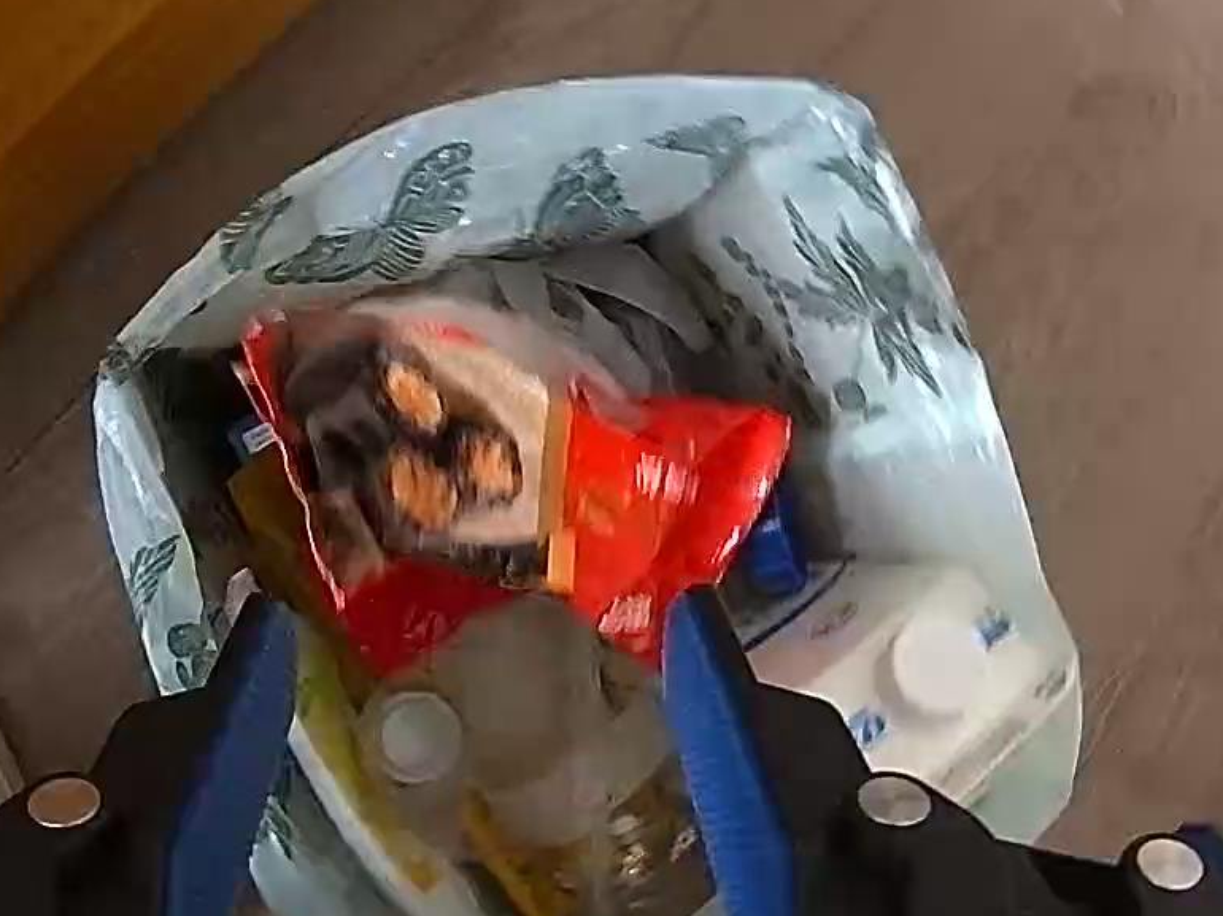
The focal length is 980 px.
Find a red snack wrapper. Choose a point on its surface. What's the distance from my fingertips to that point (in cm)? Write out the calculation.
Where the fingertips would meet: pixel (473, 628), depth ~ 13.1 cm
Red snack wrapper: pixel (466, 462), depth ~ 25.2 cm
Forward = object depth - fingertip depth = 25.2 - 13.1 = 12.1 cm
Right of the fingertips ~ -0.2 cm
Down from the fingertips ~ -1.2 cm
Straight-line distance = sqrt(forward**2 + right**2 + down**2) = sqrt(12.1**2 + (-0.2)**2 + (-1.2)**2) = 12.2 cm
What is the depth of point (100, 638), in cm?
41.6
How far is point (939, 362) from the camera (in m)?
0.236
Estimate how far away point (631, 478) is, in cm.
25.8
